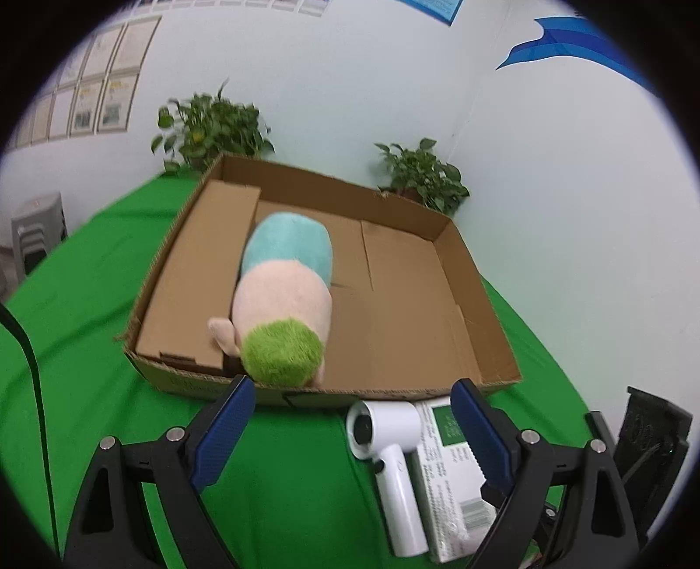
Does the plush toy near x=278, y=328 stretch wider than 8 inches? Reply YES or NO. NO.
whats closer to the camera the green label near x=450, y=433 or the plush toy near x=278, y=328 Out of the green label near x=450, y=433 and the plush toy near x=278, y=328, closest to the camera is the plush toy.
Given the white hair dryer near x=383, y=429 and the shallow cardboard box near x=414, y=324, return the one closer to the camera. The white hair dryer near x=383, y=429 and the shallow cardboard box near x=414, y=324 differ in depth, and the closer of them is the white hair dryer.
